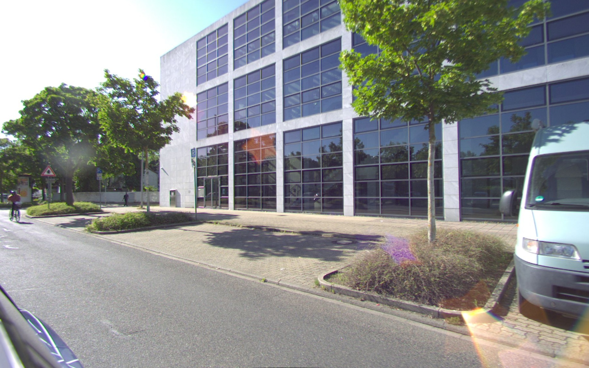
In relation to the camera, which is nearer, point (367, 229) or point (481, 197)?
point (367, 229)

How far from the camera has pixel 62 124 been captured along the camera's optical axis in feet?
64.2

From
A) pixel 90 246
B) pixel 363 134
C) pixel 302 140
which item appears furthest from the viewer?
pixel 302 140

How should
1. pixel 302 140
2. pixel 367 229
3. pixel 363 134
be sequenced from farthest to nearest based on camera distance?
pixel 302 140 > pixel 363 134 > pixel 367 229

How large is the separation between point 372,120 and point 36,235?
13.1 m

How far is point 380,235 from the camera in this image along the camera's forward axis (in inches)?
389

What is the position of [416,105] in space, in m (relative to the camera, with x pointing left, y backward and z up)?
(-2.42, -5.87, 1.44)

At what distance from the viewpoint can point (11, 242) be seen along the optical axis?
1006 cm

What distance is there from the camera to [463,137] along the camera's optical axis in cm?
1339

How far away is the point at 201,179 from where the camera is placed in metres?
26.5

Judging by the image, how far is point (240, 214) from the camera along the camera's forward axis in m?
20.3

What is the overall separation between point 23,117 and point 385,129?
75.7ft

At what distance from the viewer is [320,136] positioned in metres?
18.3

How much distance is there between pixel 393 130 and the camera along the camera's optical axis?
607 inches

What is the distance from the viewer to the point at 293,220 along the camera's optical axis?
15.6 meters

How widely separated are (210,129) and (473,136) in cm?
1948

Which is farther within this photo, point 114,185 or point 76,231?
point 114,185

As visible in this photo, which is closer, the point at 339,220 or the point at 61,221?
the point at 339,220

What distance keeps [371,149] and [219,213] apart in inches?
452

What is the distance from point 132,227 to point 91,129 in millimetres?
12350

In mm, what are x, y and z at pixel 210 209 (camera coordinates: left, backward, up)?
(6620, -25554, -2141)

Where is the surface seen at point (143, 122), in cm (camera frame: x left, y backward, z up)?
(635, -1325, 253)

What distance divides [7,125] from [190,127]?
12.4 m
